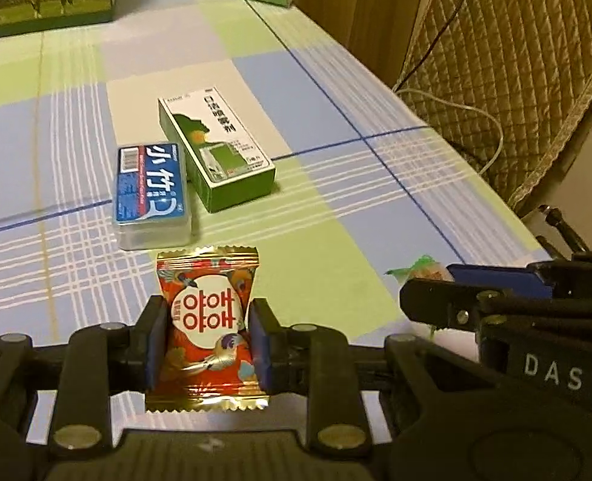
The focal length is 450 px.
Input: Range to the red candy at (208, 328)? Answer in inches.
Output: 5.5 inches
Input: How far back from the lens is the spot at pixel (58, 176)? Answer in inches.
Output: 13.4 inches
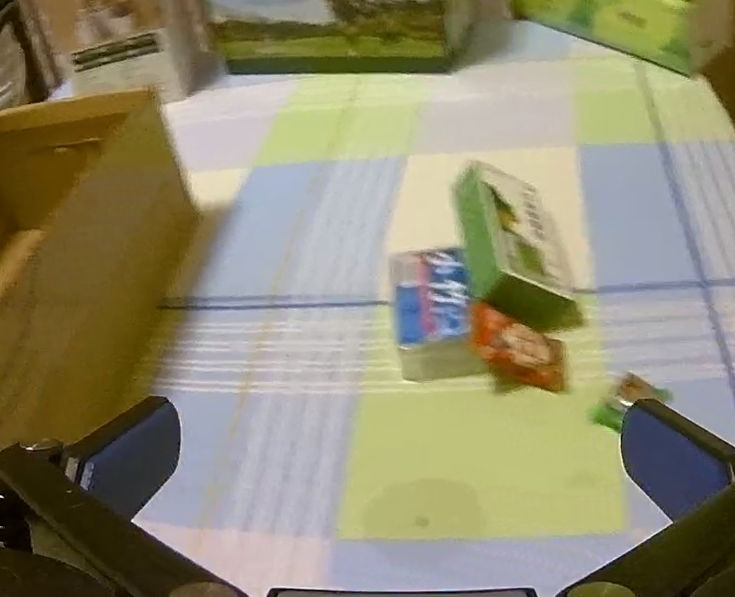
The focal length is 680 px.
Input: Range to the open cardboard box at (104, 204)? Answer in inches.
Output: 16.2 inches
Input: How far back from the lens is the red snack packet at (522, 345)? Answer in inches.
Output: 15.0 inches
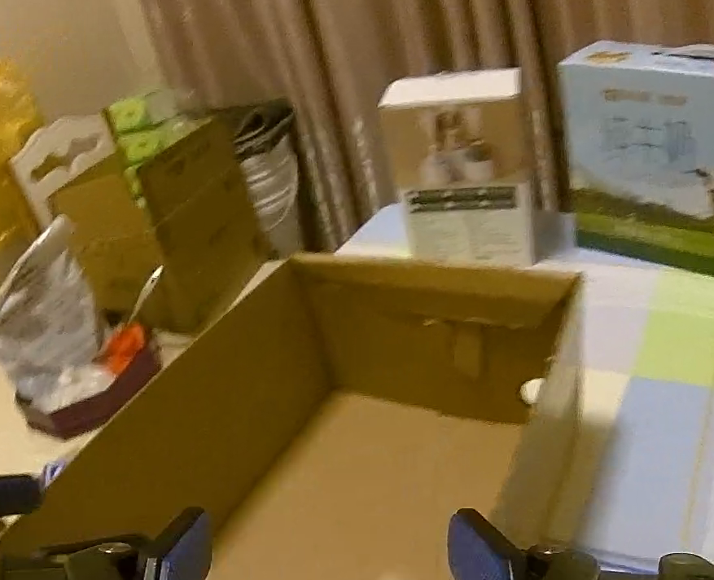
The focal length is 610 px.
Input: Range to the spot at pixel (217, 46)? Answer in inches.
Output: 69.7 inches
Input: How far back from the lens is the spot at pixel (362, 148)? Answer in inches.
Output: 66.2 inches
